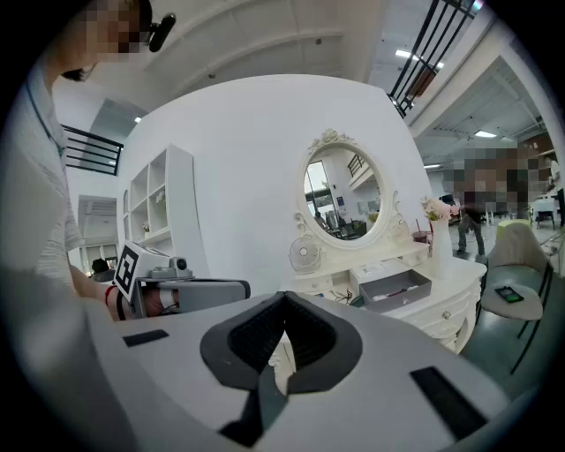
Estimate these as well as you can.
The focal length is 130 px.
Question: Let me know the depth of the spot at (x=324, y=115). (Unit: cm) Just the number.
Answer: 70.6

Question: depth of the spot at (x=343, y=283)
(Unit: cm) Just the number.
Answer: 61.9

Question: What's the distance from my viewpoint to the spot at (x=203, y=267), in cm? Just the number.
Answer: 88.7

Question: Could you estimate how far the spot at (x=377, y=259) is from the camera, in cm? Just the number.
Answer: 58.3

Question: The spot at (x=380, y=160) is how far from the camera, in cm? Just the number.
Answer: 65.2

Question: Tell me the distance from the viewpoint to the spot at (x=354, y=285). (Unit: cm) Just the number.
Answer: 52.4

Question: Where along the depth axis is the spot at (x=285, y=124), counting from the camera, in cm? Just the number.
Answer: 76.2

